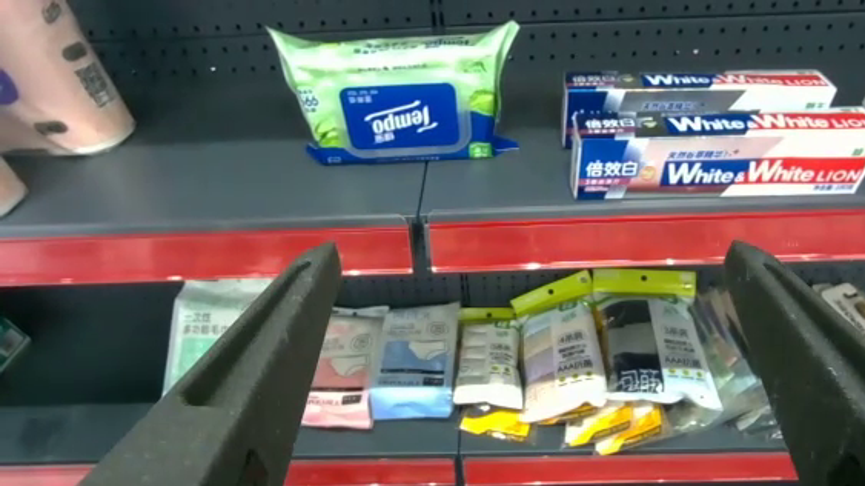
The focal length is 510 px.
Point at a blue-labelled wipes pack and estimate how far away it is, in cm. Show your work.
Pixel: (394, 93)
Edge pixels: (297, 96), (500, 89)
Span in pixels = √((500 − 297)² + (96 − 89)²) = 203 px
Real span ≈ 16.5 cm
Distance = focal length × real span / span in pixels = 510 × 16.5 / 203 = 41.5 cm
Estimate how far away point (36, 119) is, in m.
0.454
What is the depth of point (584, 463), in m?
0.676
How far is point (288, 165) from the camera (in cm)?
45.8
